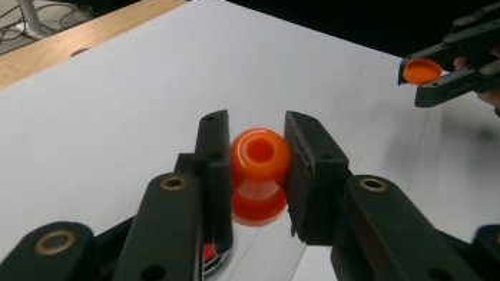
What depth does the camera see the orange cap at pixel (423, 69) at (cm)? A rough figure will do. About 25cm
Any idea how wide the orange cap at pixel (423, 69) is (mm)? About 29mm
